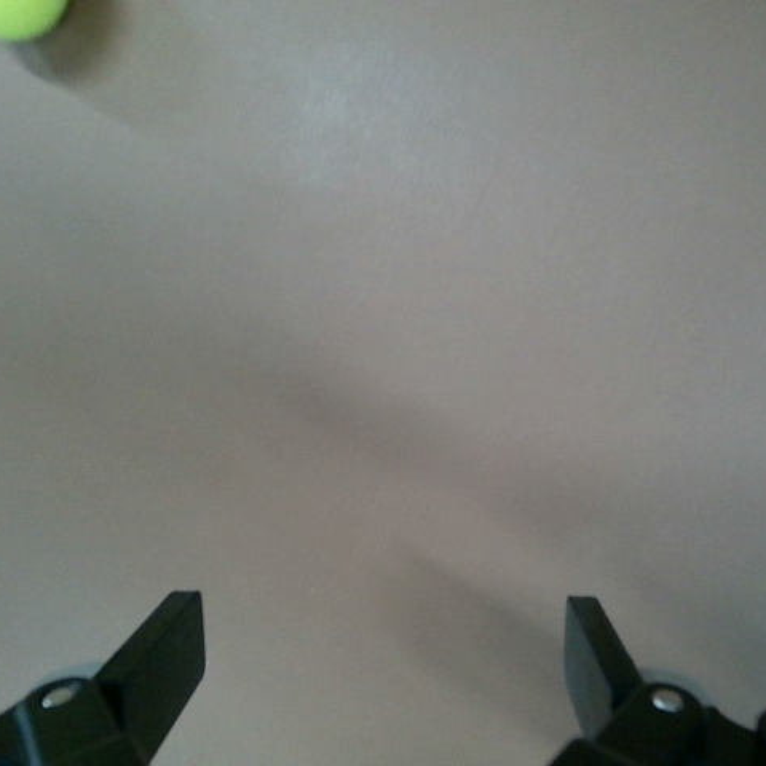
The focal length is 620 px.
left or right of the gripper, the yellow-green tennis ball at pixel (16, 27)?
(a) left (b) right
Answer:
a
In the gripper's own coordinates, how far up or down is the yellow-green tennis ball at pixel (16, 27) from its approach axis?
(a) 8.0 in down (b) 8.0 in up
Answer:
b
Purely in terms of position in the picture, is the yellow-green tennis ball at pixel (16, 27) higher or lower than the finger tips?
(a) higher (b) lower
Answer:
a
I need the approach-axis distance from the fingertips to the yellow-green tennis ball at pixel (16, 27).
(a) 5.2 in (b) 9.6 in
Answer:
a
